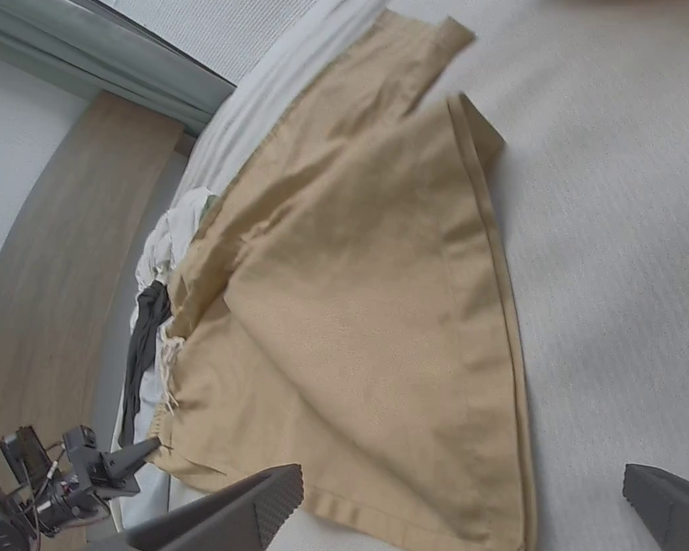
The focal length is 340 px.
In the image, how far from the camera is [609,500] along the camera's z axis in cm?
6.9

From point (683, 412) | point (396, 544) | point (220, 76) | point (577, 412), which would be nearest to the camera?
point (683, 412)

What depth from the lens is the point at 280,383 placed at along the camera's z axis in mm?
245

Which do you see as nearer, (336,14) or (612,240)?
(612,240)

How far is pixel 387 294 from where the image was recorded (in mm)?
159

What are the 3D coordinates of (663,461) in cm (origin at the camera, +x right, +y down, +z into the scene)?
(8.6, 5.4, 6.0)

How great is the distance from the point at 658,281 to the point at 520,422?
0.07 metres

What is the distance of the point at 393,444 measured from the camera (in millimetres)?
130

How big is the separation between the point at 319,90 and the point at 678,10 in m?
0.38

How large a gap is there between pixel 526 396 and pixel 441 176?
0.301ft

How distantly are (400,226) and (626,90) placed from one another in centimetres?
11.5

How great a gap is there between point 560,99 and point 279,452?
258 mm

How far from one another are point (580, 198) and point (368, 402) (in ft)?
0.40

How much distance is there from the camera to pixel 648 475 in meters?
0.05

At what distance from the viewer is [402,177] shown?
5.82 inches

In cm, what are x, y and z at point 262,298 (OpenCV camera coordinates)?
(-5.1, 1.4, 22.2)

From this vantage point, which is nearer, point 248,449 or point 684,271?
point 684,271

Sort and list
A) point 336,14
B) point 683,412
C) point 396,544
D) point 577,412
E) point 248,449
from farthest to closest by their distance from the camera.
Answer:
point 336,14, point 248,449, point 396,544, point 577,412, point 683,412

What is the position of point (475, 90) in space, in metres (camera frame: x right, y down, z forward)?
(0.070, -0.110, 0.179)

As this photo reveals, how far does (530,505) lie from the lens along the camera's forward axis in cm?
8.4

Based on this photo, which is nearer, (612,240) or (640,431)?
(640,431)

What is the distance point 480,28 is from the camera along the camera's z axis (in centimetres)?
20.2

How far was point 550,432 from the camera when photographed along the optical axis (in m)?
0.09
